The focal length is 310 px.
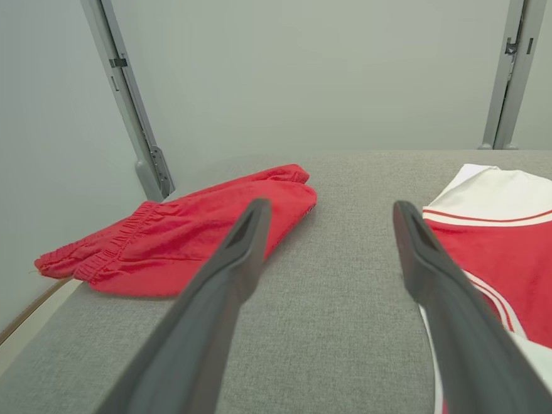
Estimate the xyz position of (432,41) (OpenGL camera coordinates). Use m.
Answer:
(0.369, 0.394, -0.660)

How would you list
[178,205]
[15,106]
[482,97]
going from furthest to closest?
[482,97] > [15,106] > [178,205]

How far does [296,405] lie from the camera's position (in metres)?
0.20

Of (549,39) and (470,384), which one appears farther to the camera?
(549,39)

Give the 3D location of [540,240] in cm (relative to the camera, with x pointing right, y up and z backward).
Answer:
(23.4, -3.1, -23.9)

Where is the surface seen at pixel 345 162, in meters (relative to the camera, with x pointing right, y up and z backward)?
(0.104, 0.066, -0.449)

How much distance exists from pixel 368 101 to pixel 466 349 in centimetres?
80.0

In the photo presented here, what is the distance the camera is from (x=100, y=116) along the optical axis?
2.500 feet

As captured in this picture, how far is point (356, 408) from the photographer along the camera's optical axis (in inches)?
7.30

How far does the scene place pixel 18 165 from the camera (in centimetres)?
58.9

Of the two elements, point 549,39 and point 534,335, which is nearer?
point 534,335

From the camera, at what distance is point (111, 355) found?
24.9 cm

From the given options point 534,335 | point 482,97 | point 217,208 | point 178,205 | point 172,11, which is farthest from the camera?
point 172,11

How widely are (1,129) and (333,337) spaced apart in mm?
644

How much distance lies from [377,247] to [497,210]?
12.9cm

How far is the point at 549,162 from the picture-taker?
369 mm

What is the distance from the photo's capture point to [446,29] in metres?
0.64

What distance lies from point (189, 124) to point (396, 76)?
597 millimetres

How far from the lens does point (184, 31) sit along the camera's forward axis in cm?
79.6

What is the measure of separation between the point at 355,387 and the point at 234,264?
0.16m

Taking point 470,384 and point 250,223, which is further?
point 250,223

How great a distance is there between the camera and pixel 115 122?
2.659 ft

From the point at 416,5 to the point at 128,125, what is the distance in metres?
0.77
